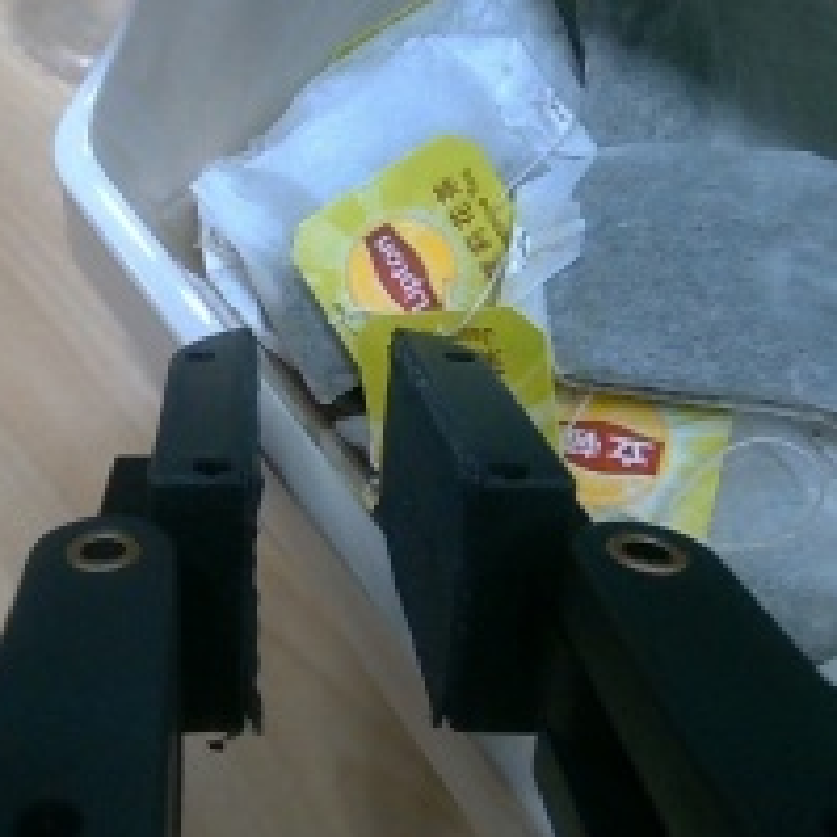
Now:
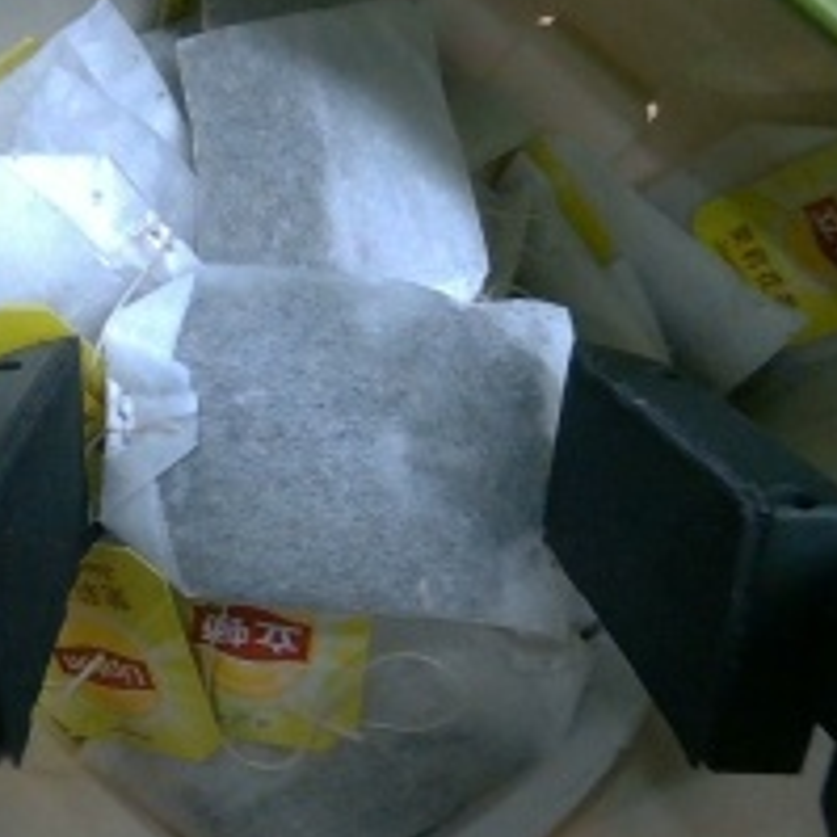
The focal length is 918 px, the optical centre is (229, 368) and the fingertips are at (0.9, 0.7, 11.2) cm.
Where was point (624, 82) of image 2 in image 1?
out of view
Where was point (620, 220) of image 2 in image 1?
out of view
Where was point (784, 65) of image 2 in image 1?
out of view
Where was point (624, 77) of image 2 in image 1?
out of view
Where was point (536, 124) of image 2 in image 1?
out of view
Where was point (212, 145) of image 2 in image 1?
[603, 60]
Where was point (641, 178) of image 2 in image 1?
out of view
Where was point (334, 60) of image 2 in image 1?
out of view
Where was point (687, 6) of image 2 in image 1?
out of view
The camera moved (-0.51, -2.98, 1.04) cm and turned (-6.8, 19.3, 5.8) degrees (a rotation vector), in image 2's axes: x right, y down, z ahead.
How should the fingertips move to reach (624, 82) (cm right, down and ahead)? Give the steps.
Same point in image 1: out of view, so can't triangulate
Estimated depth ≈ 15.1 cm
Right of the camera = (x − centre x) × depth / focal length = (624 − 229) × 15.1 / 918 = 6.5 cm
Down from the camera = (y − centre y) × depth / focal length = (82 − 368) × 15.1 / 918 = -4.7 cm
From the fingertips = (right, down, depth) − fingertips = (6.5, -4.7, 15.1) − (0.9, 0.7, 11.2) = (5.6, -5.4, 3.9) cm
Between the fingers? no
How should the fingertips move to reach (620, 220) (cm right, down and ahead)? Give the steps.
Same point in image 1: out of view, so can't triangulate
Estimated depth ≈ 15.2 cm
Right of the camera = (x − centre x) × depth / focal length = (620 − 229) × 15.2 / 918 = 6.5 cm
Down from the camera = (y − centre y) × depth / focal length = (220 − 368) × 15.2 / 918 = -2.5 cm
From the fingertips = (right, down, depth) − fingertips = (6.5, -2.5, 15.2) − (0.9, 0.7, 11.2) = (5.6, -3.2, 4.0) cm
Between the fingers? no
